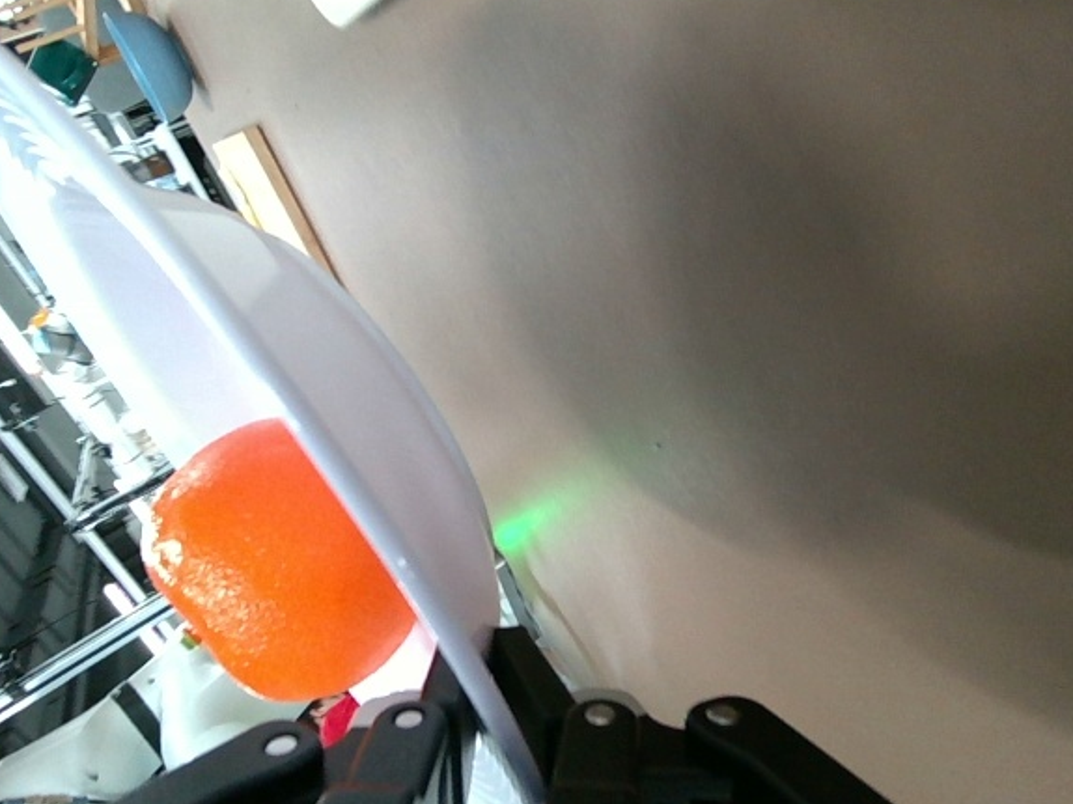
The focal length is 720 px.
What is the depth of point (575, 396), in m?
0.38
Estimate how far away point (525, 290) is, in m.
0.36
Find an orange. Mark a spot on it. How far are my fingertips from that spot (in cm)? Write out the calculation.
Where the fingertips would meet: at (496, 655), depth ≈ 16.4 cm
Orange: at (254, 553), depth ≈ 16.8 cm
Ahead = object depth - fingertip depth = 16.8 - 16.4 = 0.4 cm
Right of the fingertips ≈ -5.7 cm
Down from the fingertips ≈ -2.2 cm
Straight-line distance = sqrt(ahead^2 + right^2 + down^2) = sqrt(0.4^2 + (-5.7)^2 + (-2.2)^2) = 6.1 cm
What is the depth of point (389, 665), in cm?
22.6
